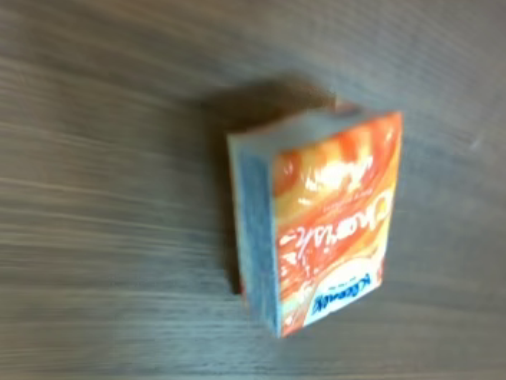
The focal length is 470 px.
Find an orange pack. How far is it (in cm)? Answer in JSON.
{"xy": [317, 161], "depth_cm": 12.7}
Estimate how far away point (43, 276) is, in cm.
14.3
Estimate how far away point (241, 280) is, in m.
0.175
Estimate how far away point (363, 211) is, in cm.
14.6
